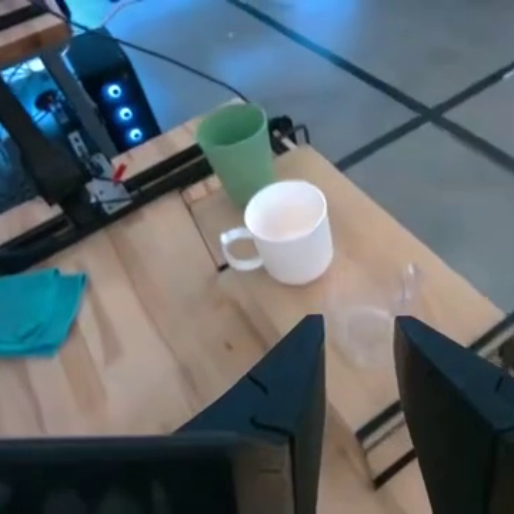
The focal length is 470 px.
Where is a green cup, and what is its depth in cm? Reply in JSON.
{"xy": [250, 173], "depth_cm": 54.3}
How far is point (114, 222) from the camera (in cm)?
85.9
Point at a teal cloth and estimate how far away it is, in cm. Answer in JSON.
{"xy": [32, 300], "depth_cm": 74.1}
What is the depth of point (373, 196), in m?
2.05
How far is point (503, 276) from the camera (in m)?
1.70
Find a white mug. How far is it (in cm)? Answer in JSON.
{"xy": [286, 214], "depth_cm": 49.2}
